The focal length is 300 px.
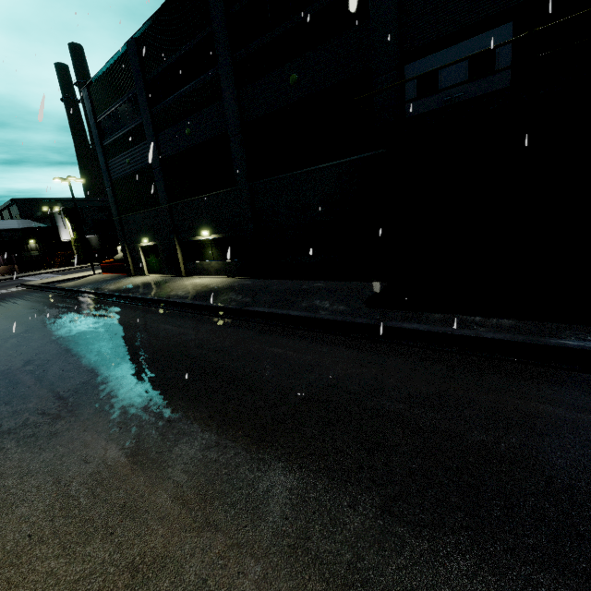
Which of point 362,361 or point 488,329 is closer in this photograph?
point 362,361

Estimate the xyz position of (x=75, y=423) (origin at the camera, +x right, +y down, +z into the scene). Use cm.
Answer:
(-383, 222, 514)

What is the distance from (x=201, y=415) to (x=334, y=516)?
110 inches

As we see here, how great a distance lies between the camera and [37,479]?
156 inches

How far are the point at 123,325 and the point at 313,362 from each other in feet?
27.1

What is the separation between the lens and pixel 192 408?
5164 mm

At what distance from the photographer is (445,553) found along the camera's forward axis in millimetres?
2559

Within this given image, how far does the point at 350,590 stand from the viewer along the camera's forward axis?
2383mm

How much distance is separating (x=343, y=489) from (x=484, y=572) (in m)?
1.34

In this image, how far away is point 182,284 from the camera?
1850 centimetres

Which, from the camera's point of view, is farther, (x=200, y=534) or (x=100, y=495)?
(x=100, y=495)

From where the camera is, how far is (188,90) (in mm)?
16766

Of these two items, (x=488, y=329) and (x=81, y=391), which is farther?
(x=488, y=329)

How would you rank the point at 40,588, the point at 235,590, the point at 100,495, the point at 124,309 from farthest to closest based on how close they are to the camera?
the point at 124,309 > the point at 100,495 > the point at 40,588 > the point at 235,590

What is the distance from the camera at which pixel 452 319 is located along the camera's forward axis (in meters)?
8.08

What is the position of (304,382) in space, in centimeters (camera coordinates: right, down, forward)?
(17, 165, 557)

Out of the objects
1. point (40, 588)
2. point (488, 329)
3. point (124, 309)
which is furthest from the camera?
point (124, 309)

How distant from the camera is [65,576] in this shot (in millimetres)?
2734

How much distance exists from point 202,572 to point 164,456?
1775 millimetres

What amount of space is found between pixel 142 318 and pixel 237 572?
10825mm

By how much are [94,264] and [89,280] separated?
1032 inches

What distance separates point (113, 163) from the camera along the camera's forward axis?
944 inches

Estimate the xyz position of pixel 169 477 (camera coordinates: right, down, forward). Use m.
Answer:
(-1.59, 2.30, 3.72)
